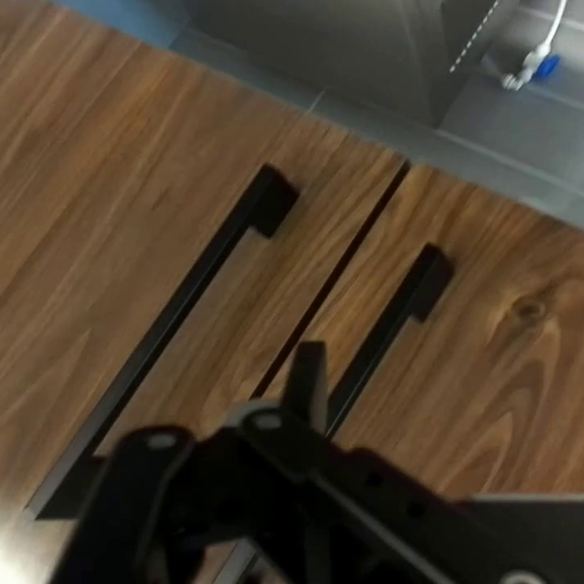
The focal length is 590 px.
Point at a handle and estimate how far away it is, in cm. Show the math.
Location: (271, 195)
Opposite edges: (44, 518), (283, 178)
Span in pixels = sqrt((283 - 44)**2 + (518 - 178)**2) = 416 px
Actual span ~ 21.4 cm
Distance = focal length * actual span / span in pixels = 590 * 21.4 / 416 = 30.4 cm
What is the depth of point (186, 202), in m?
0.371
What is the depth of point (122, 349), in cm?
35.2
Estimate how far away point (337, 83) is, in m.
0.726
